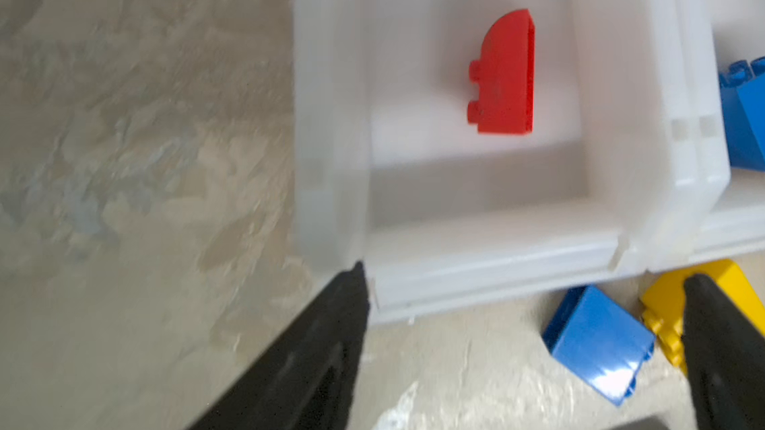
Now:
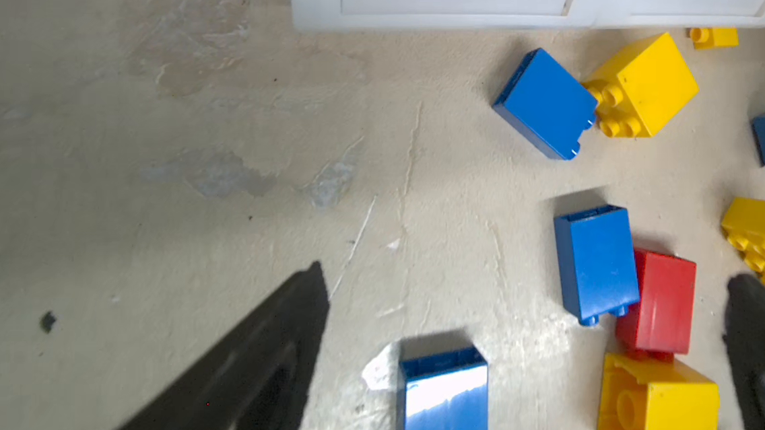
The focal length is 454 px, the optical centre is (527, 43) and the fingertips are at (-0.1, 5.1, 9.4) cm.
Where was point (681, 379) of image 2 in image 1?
out of view
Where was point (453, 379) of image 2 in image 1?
out of view
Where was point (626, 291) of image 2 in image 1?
out of view
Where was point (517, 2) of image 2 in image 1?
[557, 268]
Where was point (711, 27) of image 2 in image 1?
out of view
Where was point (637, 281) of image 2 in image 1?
out of view
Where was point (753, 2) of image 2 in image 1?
out of view
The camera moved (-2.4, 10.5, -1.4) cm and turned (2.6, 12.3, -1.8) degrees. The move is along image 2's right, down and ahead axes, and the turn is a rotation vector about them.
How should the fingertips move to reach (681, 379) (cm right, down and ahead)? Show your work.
Same point in image 1: out of view, so can't triangulate
Depth ≈ 19.5 cm
Right of the camera ≈ 6.7 cm
Down from the camera ≈ 13.6 cm
Offset = (right, down, depth) - fingertips = (6.7, 13.6, 19.5) - (-0.1, 5.1, 9.4) = (6.8, 8.5, 10.1) cm
Between the fingers? no
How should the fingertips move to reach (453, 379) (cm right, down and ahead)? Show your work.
Same point in image 1: out of view, so can't triangulate
Depth ≈ 16.9 cm
Right of the camera ≈ -2.7 cm
Down from the camera ≈ 11.8 cm
Offset = (right, down, depth) - fingertips = (-2.7, 11.8, 16.9) - (-0.1, 5.1, 9.4) = (-2.6, 6.7, 7.5) cm
Between the fingers? no
